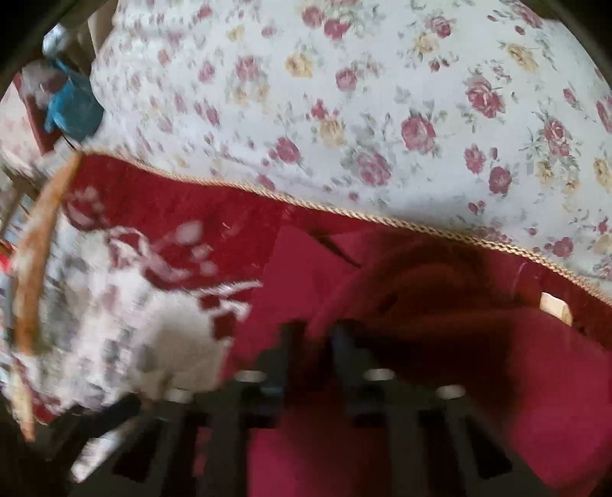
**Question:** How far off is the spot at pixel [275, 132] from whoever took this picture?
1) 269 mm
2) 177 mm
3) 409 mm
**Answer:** 2

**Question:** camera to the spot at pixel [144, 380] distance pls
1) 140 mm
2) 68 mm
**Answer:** 1

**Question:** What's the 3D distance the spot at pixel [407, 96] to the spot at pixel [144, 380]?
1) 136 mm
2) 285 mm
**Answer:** 2

